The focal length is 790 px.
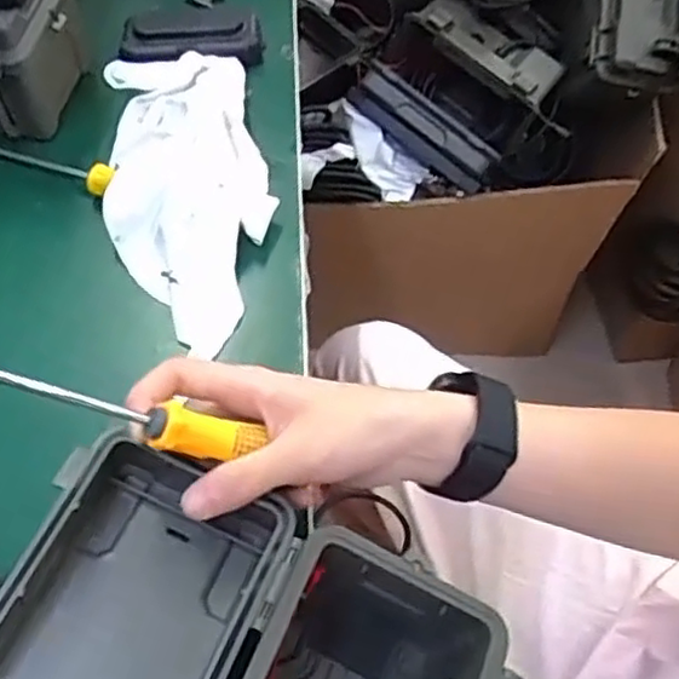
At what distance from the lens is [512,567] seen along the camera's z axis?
1.953 feet

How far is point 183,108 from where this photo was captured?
54.7 cm

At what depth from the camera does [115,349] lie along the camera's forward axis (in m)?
0.492

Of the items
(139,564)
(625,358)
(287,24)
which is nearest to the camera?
(139,564)

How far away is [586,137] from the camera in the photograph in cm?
88.9

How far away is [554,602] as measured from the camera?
57.4 cm

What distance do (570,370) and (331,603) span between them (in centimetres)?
89.9

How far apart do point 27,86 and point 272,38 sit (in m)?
0.191

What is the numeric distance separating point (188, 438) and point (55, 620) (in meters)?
0.103

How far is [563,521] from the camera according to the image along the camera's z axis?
0.428 meters

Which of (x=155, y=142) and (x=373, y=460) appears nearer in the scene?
(x=373, y=460)

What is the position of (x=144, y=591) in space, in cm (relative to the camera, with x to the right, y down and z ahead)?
(-9.0, 11.6, 36.0)

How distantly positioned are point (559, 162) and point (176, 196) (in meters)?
0.548

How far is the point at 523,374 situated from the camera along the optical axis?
1226mm

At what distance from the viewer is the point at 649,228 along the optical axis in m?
0.986

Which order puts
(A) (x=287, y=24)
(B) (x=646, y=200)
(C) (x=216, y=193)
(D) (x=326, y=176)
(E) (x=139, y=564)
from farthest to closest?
(B) (x=646, y=200)
(D) (x=326, y=176)
(A) (x=287, y=24)
(C) (x=216, y=193)
(E) (x=139, y=564)

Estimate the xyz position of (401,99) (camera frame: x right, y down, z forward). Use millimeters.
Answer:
(61, -243, 815)

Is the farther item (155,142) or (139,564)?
(155,142)

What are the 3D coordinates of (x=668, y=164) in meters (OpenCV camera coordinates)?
(0.350, -0.188, 0.884)

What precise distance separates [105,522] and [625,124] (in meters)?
0.723

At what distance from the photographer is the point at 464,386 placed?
1.371ft

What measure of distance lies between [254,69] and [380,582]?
397 mm

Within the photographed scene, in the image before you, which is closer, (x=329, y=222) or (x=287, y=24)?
(x=287, y=24)
